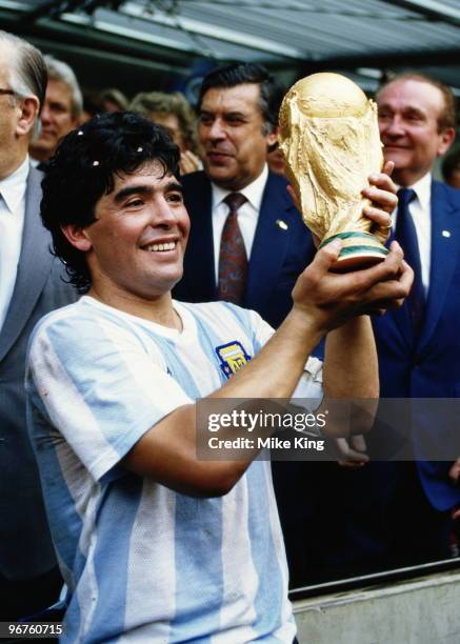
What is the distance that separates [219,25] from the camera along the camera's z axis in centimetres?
682

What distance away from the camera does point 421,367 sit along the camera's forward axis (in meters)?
3.25

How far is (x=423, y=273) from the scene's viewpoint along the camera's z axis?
3.30 meters

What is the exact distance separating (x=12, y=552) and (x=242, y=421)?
4.06ft

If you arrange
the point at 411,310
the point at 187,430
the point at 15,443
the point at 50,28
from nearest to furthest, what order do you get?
the point at 187,430 < the point at 15,443 < the point at 411,310 < the point at 50,28

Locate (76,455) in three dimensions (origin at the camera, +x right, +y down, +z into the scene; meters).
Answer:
(-0.27, 0.23, 1.66)

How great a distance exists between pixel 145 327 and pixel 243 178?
1723 mm

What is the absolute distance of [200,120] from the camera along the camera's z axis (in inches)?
143

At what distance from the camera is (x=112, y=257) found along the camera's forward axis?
5.81ft

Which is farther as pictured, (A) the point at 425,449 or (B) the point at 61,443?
(A) the point at 425,449

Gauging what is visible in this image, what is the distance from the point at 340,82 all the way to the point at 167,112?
2694 mm

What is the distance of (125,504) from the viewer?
160 centimetres

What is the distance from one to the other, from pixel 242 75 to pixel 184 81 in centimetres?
264

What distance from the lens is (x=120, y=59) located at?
7.28m

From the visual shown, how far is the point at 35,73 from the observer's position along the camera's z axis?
9.11 feet

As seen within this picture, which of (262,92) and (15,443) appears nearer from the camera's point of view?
(15,443)

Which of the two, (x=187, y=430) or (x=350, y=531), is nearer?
(x=187, y=430)

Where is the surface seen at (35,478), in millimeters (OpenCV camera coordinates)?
(-525, 421, 2561)

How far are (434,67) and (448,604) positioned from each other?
5.24 m

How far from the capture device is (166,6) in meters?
6.15

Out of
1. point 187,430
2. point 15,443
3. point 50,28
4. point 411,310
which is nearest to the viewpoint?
point 187,430

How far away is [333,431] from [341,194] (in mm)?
503

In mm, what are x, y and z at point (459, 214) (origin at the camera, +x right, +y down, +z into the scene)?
(826, -388, 3422)
